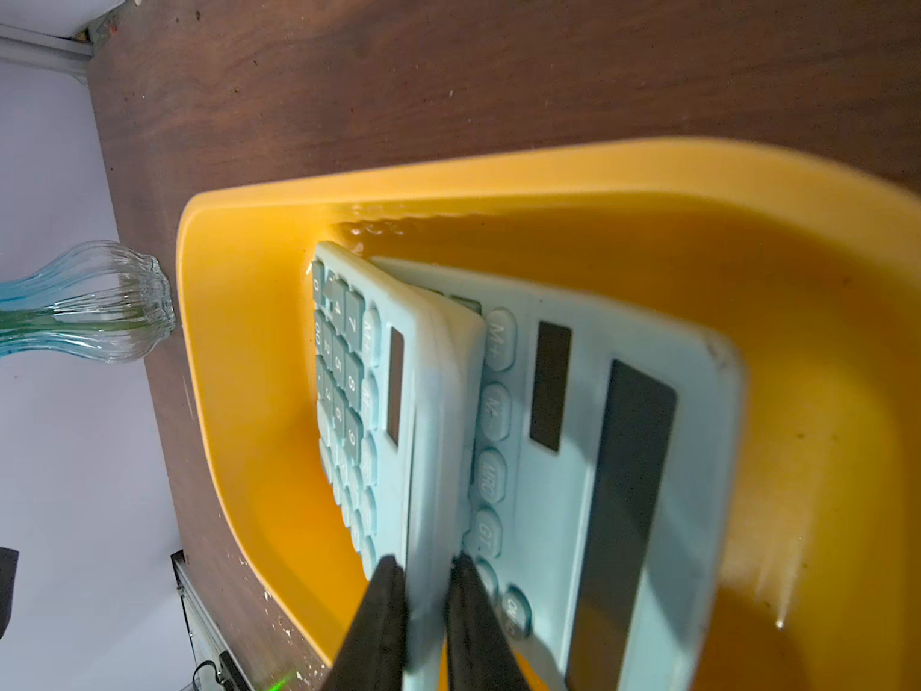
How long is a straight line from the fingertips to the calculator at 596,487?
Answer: About 47mm.
